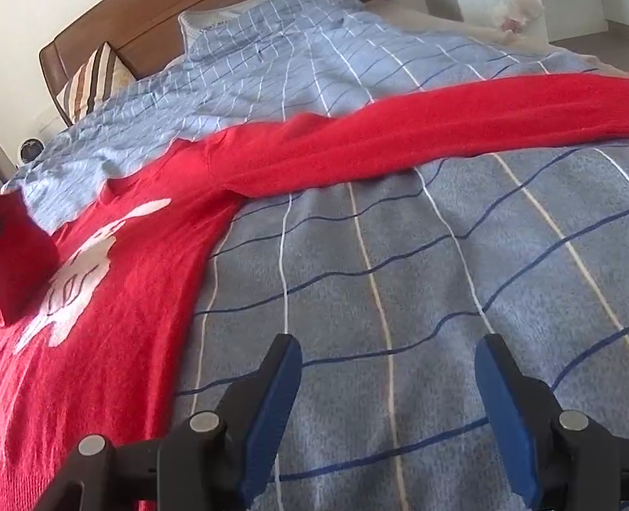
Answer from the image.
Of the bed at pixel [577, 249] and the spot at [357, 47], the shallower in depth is the bed at pixel [577, 249].
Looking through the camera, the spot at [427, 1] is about 164.3 cm away.
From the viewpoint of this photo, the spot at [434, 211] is 22.3 cm away.
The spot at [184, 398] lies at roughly 18.6 cm from the camera.
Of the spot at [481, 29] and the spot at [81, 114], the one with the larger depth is the spot at [81, 114].
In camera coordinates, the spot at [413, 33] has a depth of 49.9 cm.
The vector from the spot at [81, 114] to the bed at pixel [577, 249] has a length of 206.0 cm.
